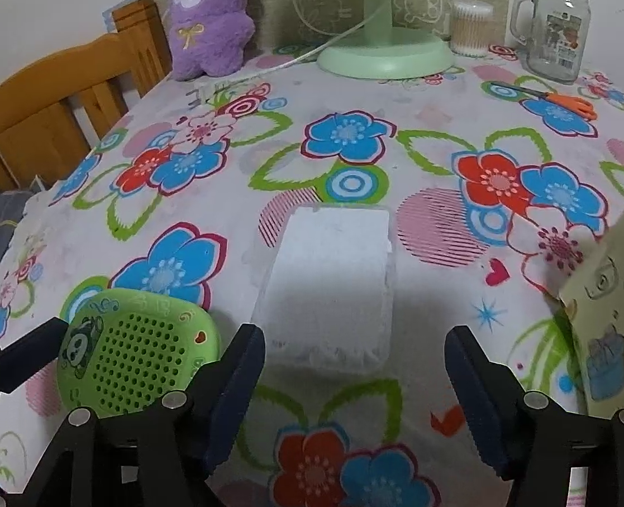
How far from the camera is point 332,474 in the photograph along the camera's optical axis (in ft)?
0.390

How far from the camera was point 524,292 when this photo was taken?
155 mm

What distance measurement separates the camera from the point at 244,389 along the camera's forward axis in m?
0.097

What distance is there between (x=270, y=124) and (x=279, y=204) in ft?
0.370

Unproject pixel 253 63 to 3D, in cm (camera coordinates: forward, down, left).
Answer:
(42.7, -26.4, 8.8)

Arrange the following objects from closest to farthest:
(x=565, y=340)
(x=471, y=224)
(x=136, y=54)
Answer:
(x=565, y=340) → (x=471, y=224) → (x=136, y=54)

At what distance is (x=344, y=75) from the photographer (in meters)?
0.350

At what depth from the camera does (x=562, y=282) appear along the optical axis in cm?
15.2

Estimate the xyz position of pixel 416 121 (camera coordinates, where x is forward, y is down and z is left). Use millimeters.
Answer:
(269, -113, -87)

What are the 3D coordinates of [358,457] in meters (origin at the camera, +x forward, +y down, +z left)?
(0.123, 0.084, -0.017)

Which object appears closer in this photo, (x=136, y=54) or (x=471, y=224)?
(x=471, y=224)

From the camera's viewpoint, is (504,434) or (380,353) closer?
(504,434)

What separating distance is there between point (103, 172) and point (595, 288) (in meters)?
0.403

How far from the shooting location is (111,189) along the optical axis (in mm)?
282

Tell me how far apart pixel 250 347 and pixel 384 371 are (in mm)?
68

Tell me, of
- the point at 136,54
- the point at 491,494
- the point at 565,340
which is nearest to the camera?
the point at 491,494

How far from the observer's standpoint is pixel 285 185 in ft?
0.780

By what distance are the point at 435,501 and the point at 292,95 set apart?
358mm

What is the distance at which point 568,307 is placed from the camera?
0.413 ft

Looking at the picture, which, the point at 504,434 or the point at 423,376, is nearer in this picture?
the point at 504,434

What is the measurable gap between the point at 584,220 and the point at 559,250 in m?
0.041

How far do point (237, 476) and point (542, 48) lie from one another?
19.48 inches

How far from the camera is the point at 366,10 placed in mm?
332
